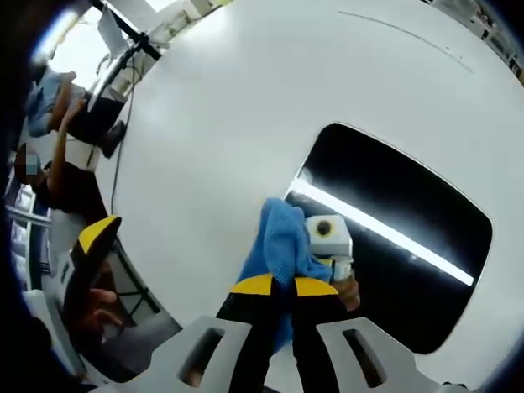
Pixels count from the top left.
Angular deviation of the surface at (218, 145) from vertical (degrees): 90 deg
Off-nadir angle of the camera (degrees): 22 deg
